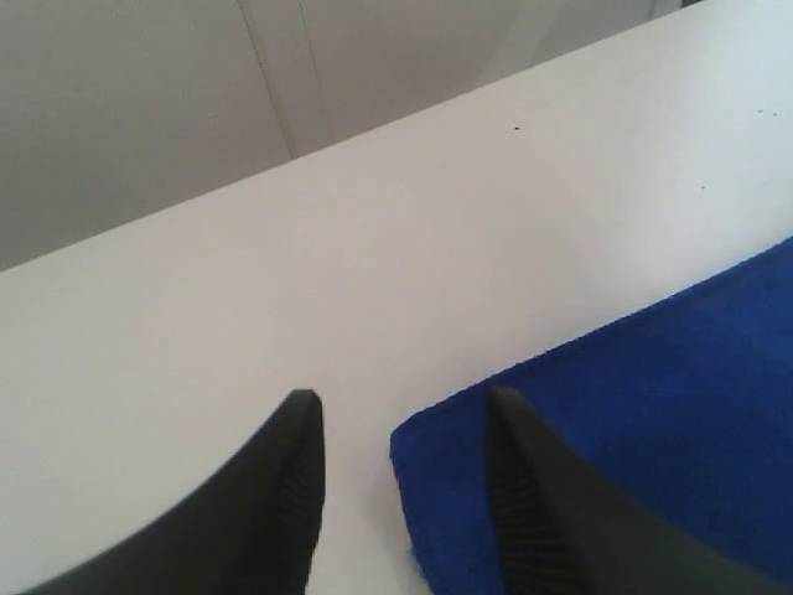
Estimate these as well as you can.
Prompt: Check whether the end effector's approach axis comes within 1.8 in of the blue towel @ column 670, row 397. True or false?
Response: False.

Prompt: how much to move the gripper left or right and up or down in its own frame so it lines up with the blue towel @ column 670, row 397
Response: Right by 3.9 in, then down by 1.9 in.

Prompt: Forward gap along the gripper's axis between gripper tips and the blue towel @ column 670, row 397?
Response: 3.6 in.

